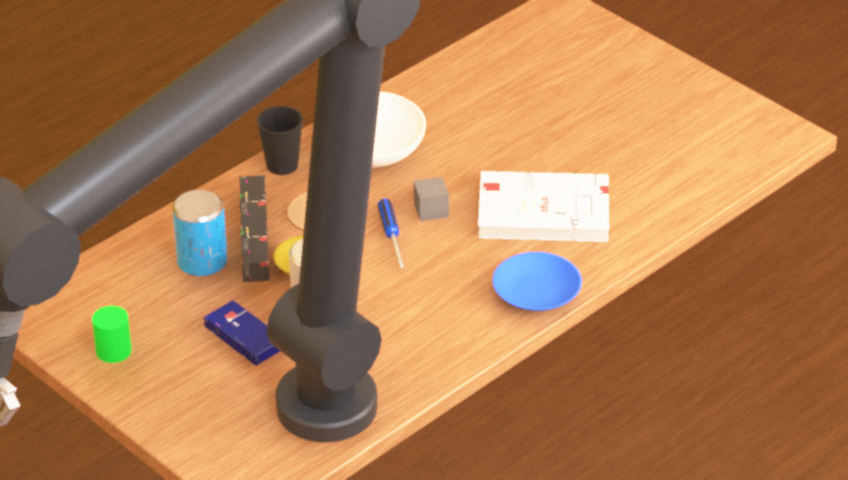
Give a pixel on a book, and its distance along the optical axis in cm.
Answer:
(544, 206), 376.9 cm

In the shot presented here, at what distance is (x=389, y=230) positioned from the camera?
3736mm

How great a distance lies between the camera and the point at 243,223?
3721mm

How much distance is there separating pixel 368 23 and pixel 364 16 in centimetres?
1.4

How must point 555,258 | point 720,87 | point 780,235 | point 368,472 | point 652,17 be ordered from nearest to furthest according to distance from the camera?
point 555,258 → point 720,87 → point 368,472 → point 780,235 → point 652,17

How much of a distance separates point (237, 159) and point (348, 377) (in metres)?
2.134

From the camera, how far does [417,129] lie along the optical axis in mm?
3914

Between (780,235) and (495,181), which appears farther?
(780,235)

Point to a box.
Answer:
[241,332]

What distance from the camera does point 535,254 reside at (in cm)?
368.6

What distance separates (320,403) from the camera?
134.06 inches

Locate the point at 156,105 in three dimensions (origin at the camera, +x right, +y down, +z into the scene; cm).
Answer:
(-31.0, -15.6, 292.2)

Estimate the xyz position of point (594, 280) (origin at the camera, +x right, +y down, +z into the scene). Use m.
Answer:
(0.249, 0.059, 3.673)

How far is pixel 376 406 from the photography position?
11.308 feet

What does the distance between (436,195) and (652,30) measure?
2.157m

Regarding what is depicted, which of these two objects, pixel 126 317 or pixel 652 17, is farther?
pixel 652 17

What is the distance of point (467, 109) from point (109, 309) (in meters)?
0.754

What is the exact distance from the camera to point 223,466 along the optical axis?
3381 millimetres

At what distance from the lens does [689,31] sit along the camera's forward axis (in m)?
5.808
